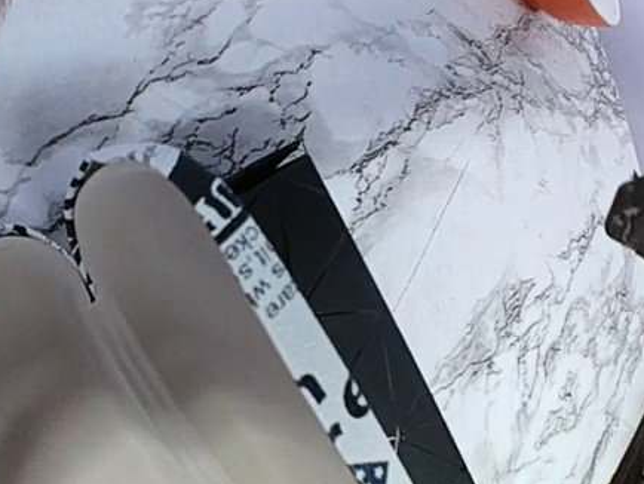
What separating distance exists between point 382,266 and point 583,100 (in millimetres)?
293

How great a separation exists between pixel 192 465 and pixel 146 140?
9.7 cm

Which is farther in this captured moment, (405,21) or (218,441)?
(405,21)

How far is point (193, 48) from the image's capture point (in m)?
0.163

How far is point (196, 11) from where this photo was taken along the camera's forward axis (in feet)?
0.541

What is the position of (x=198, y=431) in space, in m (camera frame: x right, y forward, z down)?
(-0.032, 0.121, 0.049)

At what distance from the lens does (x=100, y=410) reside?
4.21 inches

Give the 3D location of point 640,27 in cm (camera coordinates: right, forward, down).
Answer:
(35.4, 45.4, -24.9)

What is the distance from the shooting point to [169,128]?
154mm

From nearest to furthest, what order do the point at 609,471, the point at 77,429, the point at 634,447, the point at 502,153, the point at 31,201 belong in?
1. the point at 77,429
2. the point at 31,201
3. the point at 502,153
4. the point at 609,471
5. the point at 634,447

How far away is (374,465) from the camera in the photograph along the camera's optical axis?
94mm

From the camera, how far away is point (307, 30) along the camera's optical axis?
0.641 ft

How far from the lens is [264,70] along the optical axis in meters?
0.180

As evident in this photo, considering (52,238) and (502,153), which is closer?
(52,238)

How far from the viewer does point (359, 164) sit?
8.00 inches

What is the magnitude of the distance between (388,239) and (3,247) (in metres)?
0.148

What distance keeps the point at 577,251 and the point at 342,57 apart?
22.7cm

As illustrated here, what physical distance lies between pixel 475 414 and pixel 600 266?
197 millimetres

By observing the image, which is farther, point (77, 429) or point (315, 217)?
point (315, 217)

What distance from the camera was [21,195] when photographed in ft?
0.406

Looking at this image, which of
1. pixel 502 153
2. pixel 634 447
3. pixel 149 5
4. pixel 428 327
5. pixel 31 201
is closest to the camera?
pixel 31 201

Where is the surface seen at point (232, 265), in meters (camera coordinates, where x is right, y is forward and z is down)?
(-0.014, 0.079, 0.004)

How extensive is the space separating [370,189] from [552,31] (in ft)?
0.896
